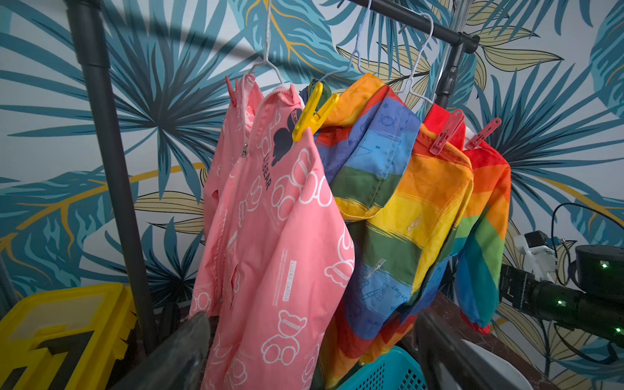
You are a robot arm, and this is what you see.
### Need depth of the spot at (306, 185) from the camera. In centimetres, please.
18 centimetres.

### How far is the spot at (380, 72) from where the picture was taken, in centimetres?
72 centimetres.

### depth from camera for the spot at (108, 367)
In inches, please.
13 inches.

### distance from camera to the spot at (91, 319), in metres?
0.37 metres.

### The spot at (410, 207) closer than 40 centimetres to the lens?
Yes.

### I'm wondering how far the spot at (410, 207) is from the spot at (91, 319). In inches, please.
21 inches.

